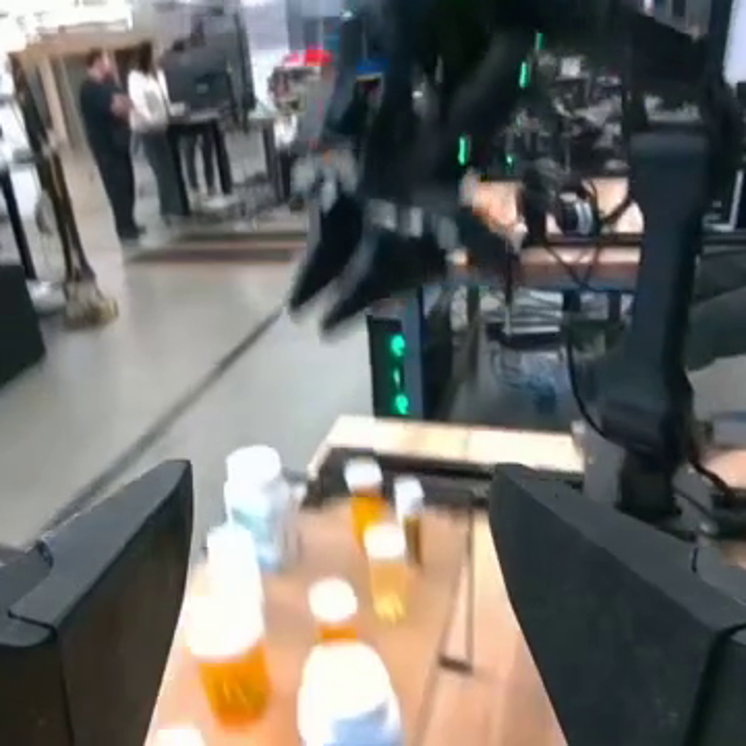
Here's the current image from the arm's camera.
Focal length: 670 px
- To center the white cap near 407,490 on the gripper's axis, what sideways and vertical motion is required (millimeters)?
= right by 71 / down by 188
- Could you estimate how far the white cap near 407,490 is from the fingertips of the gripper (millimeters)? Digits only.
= 392
